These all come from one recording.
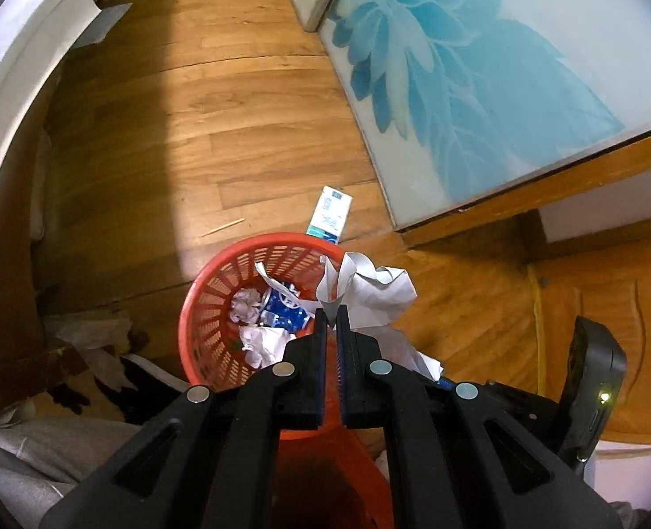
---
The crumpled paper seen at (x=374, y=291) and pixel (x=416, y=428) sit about 110 millimetres from each other.
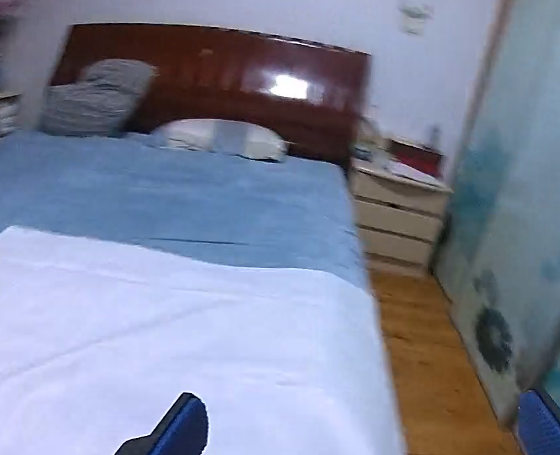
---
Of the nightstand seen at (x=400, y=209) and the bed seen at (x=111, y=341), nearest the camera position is the bed.
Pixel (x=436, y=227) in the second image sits 1974 millimetres from the camera.
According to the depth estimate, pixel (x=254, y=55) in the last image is 2074 millimetres from the camera.
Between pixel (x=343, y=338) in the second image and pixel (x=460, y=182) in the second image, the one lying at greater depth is pixel (x=460, y=182) in the second image.
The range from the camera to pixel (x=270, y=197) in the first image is 609 millimetres.
